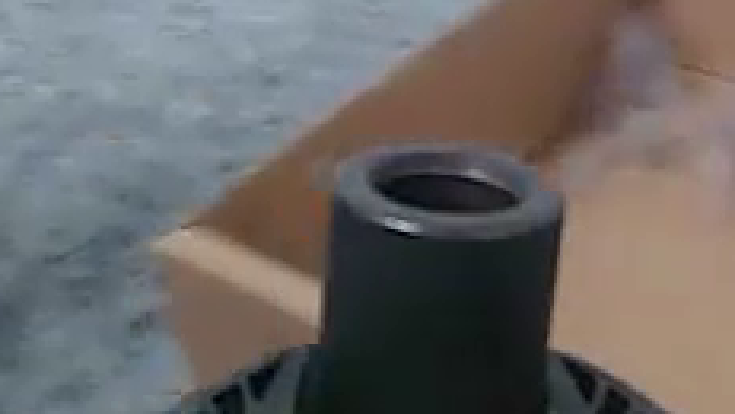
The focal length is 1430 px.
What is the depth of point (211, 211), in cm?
22.1
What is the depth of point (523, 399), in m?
0.115
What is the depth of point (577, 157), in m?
0.298
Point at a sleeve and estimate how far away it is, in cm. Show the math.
Location: (440, 285)
Edges: (320, 378), (545, 396)
Span in pixels = √((545 − 320)² + (396 − 378)²) = 226 px
Real span ≈ 1.8 cm
Depth = focal length × real span / span in pixels = 1430 × 1.8 / 226 = 11.4 cm
